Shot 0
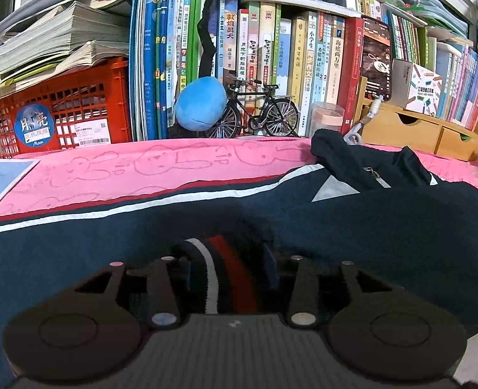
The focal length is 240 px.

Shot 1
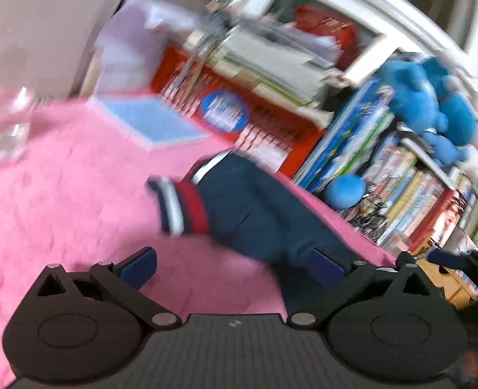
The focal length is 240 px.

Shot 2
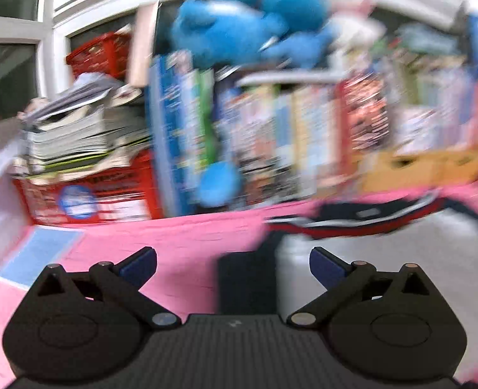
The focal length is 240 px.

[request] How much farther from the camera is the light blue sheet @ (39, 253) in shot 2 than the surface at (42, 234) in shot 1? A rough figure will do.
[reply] 0.19 m
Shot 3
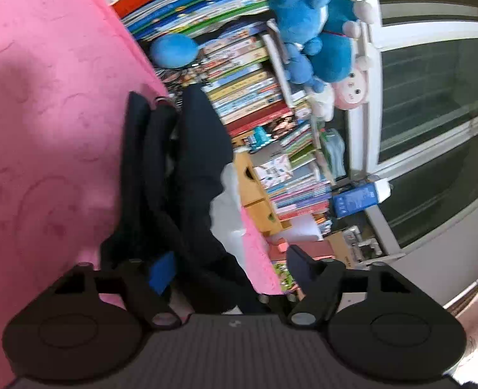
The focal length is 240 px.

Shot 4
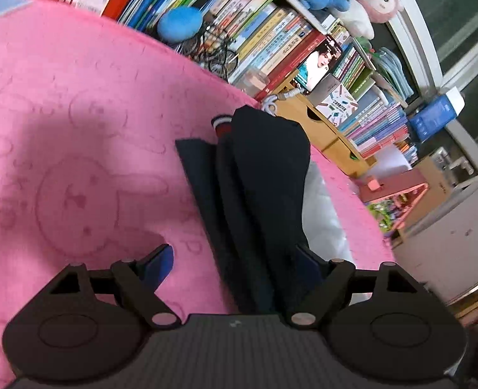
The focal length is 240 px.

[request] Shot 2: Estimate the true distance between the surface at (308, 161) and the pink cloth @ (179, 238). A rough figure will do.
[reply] 0.28 m
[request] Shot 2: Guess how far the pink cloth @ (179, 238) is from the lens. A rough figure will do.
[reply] 0.36 m
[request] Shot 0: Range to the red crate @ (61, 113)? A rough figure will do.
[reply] 0.27 m
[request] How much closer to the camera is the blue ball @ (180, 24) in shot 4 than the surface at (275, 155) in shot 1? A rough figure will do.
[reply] 0.14 m
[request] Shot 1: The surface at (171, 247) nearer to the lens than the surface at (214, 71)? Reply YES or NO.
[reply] YES
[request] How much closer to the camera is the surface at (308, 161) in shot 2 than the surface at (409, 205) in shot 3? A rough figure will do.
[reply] 1.03 m
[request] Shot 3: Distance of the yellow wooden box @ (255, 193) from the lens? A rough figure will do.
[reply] 0.71 m
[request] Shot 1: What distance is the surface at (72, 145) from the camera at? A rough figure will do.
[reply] 0.22 m
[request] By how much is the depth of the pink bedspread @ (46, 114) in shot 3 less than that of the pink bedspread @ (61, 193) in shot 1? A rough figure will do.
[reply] 0.05 m
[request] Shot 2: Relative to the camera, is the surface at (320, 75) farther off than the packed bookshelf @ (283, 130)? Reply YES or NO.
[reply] NO
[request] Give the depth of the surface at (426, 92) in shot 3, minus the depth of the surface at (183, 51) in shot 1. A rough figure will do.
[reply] 0.40 m
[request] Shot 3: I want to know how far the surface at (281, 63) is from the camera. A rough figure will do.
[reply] 0.45 m
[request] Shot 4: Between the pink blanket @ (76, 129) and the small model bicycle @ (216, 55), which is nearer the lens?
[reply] the pink blanket
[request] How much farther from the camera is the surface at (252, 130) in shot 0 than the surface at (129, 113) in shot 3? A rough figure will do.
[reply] 0.13 m
